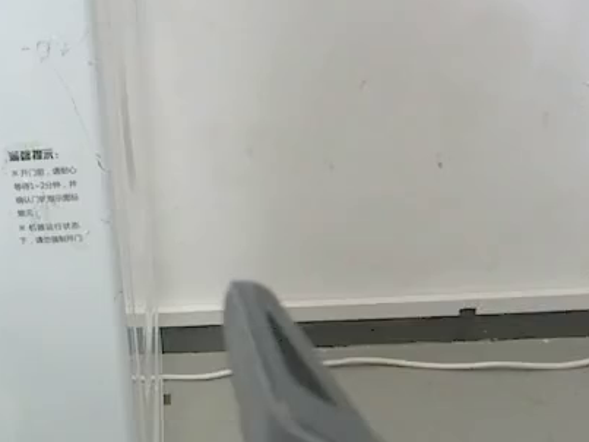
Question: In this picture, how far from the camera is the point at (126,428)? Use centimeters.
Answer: 36.4

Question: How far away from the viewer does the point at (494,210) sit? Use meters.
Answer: 0.961

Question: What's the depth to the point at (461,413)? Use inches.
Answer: 35.8

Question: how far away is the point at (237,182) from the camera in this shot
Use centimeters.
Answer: 90.0

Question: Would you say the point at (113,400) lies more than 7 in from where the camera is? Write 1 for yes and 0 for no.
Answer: 1

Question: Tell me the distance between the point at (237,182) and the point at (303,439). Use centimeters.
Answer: 82.0

